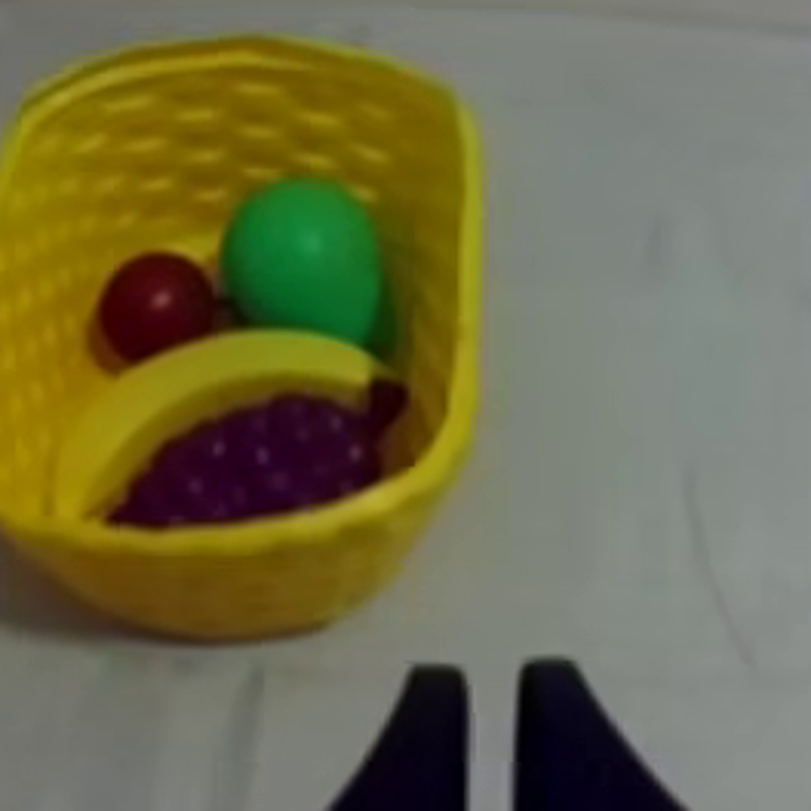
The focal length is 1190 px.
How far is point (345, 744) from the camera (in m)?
0.404
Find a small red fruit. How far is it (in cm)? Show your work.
Pixel: (158, 305)
Edge pixels: (98, 323), (210, 281)
Size in the image = sqrt((210 - 98)^2 + (323 - 281)^2) = 120 px
True size ≈ 4.8 cm
Depth = focal length * true size / size in the image = 1190 * 4.8 / 120 = 47.6 cm
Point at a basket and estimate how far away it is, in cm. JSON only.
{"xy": [167, 124], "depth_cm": 47.4}
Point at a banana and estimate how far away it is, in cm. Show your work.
Pixel: (231, 370)
Edge pixels: (54, 469), (337, 341)
Size in the image = sqrt((337 - 54)^2 + (469 - 341)^2) = 311 px
True size ≈ 11.9 cm
Depth = focal length * true size / size in the image = 1190 * 11.9 / 311 = 45.5 cm
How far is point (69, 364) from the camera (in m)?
0.455
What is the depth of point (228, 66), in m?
0.460
